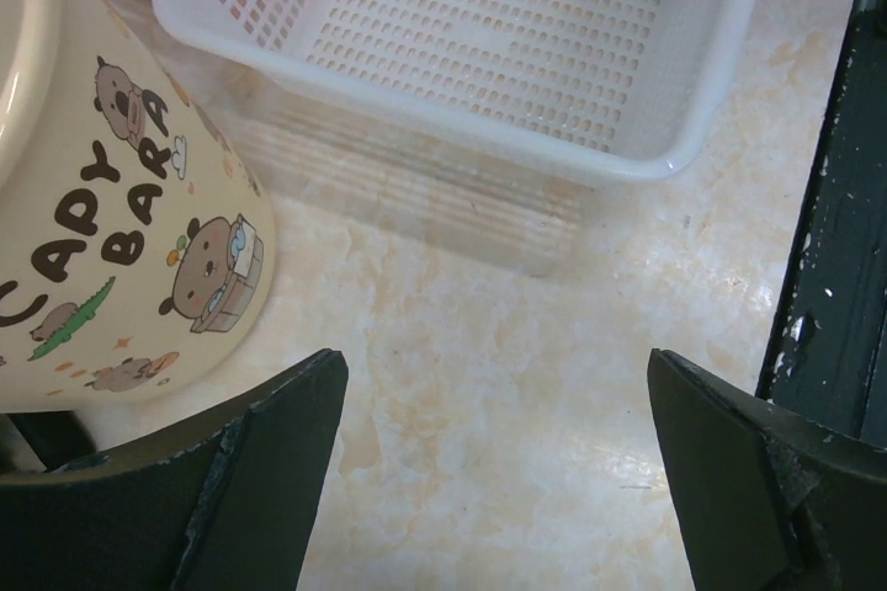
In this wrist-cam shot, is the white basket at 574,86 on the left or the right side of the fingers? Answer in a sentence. Aligning the TCP with the white basket at 574,86 requires a shift to the right.
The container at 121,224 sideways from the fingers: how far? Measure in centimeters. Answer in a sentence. The lateral shift required before the jaws line up with the container at 121,224 is 16 centimeters to the left.
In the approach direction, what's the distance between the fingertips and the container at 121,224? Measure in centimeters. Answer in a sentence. The forward offset of the container at 121,224 from the gripper's fingertips along the gripper's axis is 8 centimeters.
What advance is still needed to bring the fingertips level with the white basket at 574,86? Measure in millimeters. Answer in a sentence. Along where the gripper points, the separation between its tips and the white basket at 574,86 is 318 millimeters.
